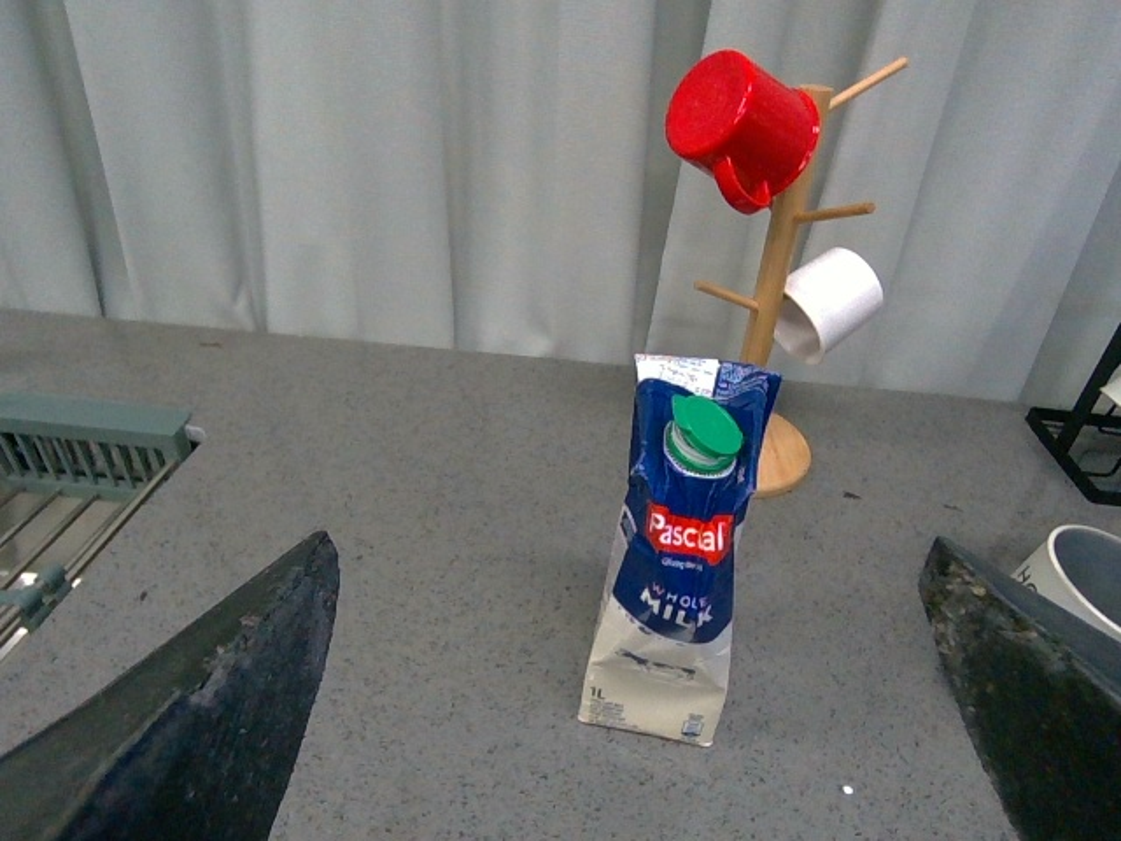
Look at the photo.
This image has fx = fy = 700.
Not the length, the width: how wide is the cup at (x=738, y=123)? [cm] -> 9cm
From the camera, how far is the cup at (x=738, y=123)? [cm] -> 39cm or so.
